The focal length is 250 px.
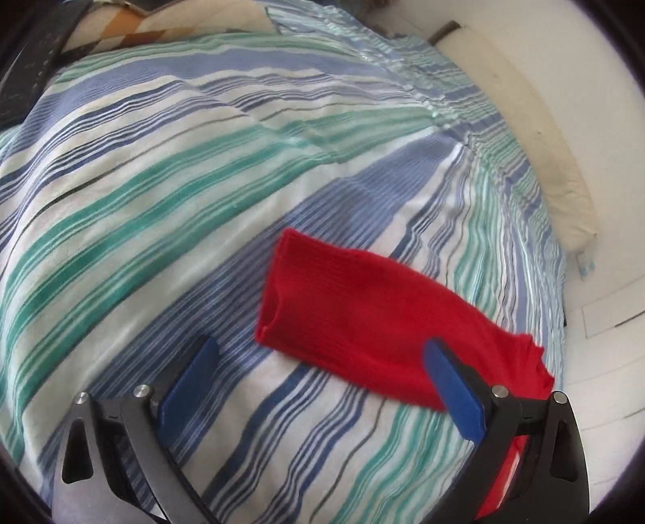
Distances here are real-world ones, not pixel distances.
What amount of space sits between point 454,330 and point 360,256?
9.8cm

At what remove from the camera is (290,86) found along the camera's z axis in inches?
7.37

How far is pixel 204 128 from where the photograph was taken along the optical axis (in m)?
0.12

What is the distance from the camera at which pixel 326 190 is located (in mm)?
157

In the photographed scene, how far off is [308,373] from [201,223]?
0.283 ft

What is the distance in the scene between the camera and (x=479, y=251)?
265 mm

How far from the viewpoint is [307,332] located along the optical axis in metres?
0.12

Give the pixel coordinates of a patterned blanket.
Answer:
(133,24)

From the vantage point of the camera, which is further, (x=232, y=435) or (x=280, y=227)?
(x=280, y=227)

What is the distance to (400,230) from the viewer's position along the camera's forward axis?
185mm

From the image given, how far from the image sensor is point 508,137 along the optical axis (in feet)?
2.98

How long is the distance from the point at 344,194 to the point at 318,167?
27mm

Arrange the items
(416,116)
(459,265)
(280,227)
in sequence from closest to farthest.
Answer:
(280,227), (459,265), (416,116)

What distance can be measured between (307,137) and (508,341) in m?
0.31

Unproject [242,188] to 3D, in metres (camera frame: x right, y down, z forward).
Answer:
(-0.041, -0.042, 0.123)

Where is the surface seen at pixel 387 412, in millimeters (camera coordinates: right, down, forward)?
(40, 84, 123)

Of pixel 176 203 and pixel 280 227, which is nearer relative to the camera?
pixel 176 203

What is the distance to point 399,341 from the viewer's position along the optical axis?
5.56 inches
